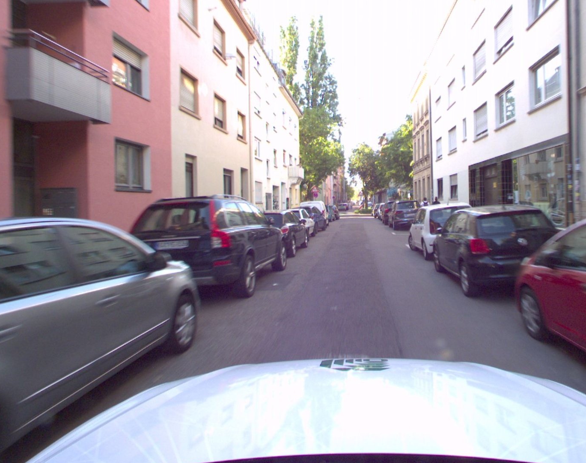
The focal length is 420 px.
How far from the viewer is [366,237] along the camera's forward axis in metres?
17.7

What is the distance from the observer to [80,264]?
133 inches

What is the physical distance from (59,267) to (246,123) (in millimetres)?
21363

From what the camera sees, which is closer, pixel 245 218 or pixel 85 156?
pixel 245 218

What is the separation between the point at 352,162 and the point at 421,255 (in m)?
49.3

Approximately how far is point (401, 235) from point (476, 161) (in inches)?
198

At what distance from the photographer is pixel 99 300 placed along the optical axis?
10.9 feet

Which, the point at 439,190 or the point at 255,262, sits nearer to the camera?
the point at 255,262

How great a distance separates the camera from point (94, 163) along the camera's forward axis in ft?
34.5

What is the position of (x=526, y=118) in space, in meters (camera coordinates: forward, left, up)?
(12.61, -7.80, 3.68)

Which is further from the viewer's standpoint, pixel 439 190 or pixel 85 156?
pixel 439 190

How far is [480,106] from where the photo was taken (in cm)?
1791

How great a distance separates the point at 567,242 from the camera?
12.2ft

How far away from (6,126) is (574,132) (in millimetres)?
12500

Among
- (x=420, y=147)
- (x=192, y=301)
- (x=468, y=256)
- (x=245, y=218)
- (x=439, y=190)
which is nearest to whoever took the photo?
(x=192, y=301)

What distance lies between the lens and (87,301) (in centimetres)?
323

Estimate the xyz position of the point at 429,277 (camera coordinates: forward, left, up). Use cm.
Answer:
(812, -278, -91)

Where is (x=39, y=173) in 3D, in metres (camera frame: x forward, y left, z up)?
(10.55, 5.80, 1.38)

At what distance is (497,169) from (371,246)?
671cm

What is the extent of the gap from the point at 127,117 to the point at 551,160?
39.5 ft

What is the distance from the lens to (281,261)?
9951mm

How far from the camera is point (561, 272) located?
3737 millimetres

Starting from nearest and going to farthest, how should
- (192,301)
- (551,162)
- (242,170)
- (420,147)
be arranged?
(192,301) → (551,162) → (242,170) → (420,147)
